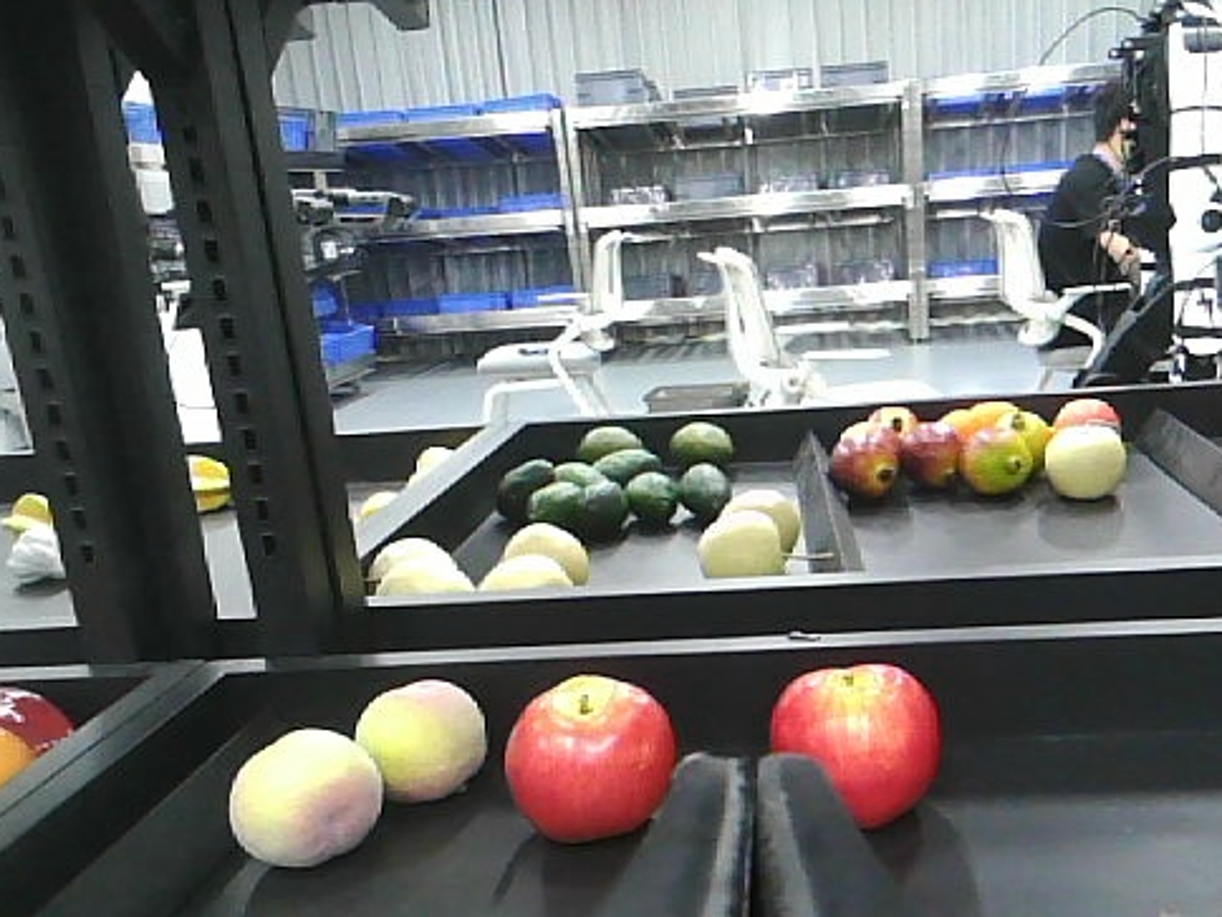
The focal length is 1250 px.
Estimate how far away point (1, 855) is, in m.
0.633
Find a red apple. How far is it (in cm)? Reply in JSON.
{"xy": [867, 721], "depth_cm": 69.3}
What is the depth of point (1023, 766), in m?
0.782
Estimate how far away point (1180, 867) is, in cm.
65.9
